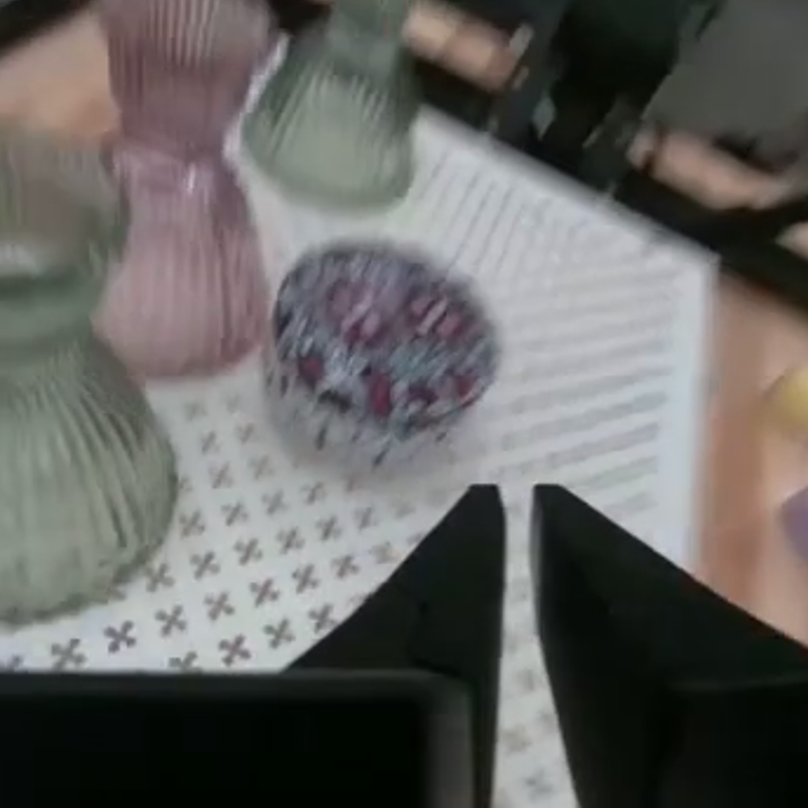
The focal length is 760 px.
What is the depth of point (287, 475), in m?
0.21
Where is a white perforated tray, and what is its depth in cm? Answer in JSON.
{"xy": [292, 536], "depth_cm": 19.7}
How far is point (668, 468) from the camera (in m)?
0.26
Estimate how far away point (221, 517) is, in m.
0.19
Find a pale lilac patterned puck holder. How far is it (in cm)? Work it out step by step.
Location: (381, 358)
Endpoints: (276, 308), (470, 405)
Size in pixels = sqrt((470 - 276)^2 + (405 - 308)^2) = 217 px
Real size ≈ 5.4 cm
Depth = focal length * real size / size in pixels = 760 * 5.4 / 217 = 18.9 cm
